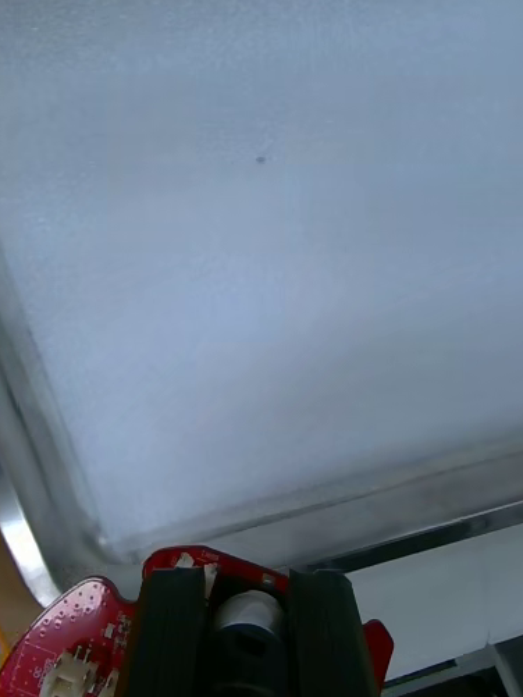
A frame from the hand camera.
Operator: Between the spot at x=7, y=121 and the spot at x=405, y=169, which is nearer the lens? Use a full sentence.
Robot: Comparing the spot at x=405, y=169 with the spot at x=7, y=121, the nearer to the camera is the spot at x=7, y=121.
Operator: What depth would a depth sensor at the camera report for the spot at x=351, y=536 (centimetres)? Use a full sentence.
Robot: The distance from the camera to the spot at x=351, y=536 is 23.7 centimetres.
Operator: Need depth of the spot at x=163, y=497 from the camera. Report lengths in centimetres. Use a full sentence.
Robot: The camera is separated from the spot at x=163, y=497 by 23.4 centimetres.
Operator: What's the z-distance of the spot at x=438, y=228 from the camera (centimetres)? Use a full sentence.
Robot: Looking through the camera, the spot at x=438, y=228 is about 21.3 centimetres away.
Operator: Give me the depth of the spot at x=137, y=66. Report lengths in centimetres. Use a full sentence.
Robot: The spot at x=137, y=66 is at a depth of 17.4 centimetres.
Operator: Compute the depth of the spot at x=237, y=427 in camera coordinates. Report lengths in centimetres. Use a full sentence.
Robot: Relative to the camera, the spot at x=237, y=427 sits at a depth of 22.9 centimetres.
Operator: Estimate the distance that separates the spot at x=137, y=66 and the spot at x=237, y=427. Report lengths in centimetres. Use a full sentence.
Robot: The vector from the spot at x=137, y=66 to the spot at x=237, y=427 has a length of 14.0 centimetres.
